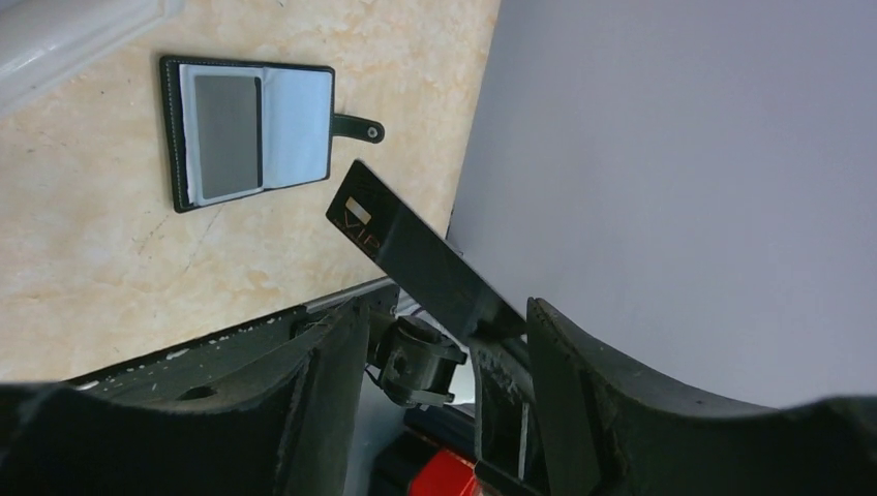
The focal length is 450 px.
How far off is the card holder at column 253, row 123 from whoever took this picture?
It's 0.336 m away.

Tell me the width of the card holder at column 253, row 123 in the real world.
Best guess: 0.099 m.

